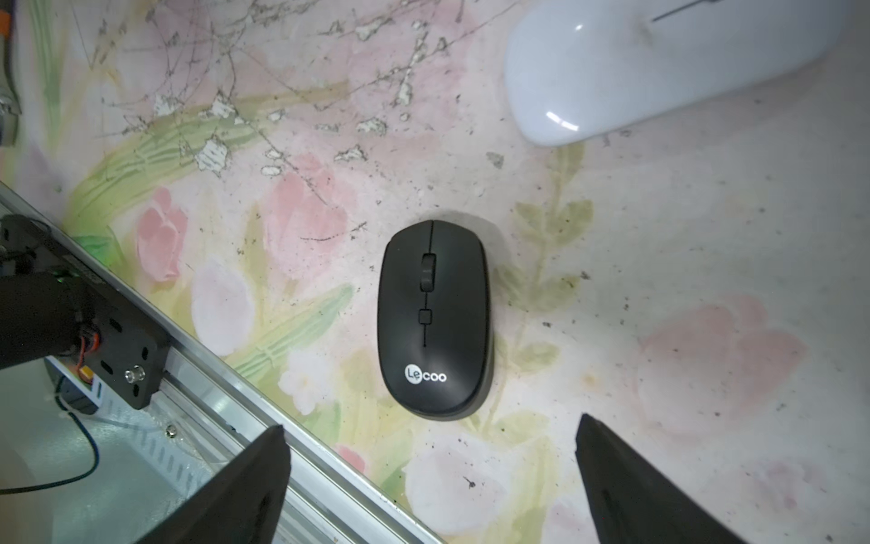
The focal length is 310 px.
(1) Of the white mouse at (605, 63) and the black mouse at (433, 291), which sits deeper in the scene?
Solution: the black mouse
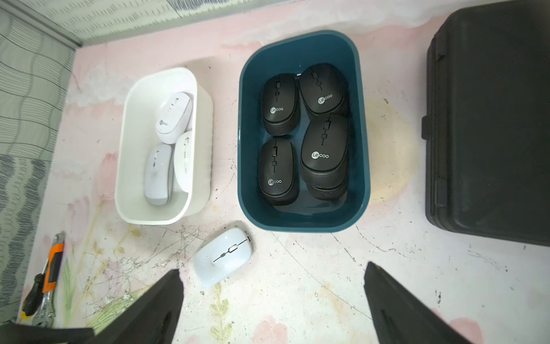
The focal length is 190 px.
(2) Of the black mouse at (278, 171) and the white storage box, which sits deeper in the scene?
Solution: the white storage box
